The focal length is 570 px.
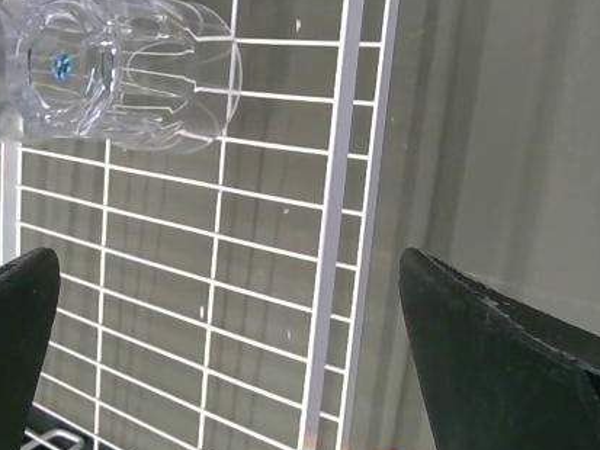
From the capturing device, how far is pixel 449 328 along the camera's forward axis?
0.395 ft

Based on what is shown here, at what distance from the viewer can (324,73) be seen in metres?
0.315

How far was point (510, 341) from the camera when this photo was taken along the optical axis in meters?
0.095

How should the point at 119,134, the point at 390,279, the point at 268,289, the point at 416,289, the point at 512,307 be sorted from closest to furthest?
1. the point at 512,307
2. the point at 416,289
3. the point at 119,134
4. the point at 390,279
5. the point at 268,289

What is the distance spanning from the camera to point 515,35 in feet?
0.897

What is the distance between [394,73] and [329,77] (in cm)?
3.7

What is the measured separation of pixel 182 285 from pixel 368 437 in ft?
0.472

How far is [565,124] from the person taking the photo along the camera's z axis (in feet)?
0.881

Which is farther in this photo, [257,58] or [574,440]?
[257,58]

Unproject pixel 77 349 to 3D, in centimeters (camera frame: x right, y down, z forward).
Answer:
(-16.5, 9.2, 41.5)

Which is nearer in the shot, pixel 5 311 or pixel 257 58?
pixel 5 311

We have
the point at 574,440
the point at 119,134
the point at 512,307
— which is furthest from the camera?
the point at 119,134

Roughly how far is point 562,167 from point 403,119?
0.078m

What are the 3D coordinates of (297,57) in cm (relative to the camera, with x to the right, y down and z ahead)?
(-0.2, -9.6, 32.0)

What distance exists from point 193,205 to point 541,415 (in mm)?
294

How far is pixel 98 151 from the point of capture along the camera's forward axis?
0.390m

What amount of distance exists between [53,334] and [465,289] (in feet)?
1.270

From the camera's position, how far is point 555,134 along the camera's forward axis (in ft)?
0.888

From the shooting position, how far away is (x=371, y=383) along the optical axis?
1.052 ft

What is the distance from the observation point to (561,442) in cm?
8.2

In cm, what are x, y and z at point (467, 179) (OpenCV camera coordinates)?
(8.2, -2.3, 28.9)

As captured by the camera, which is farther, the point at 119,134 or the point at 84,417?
the point at 84,417

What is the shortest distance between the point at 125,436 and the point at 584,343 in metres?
0.373
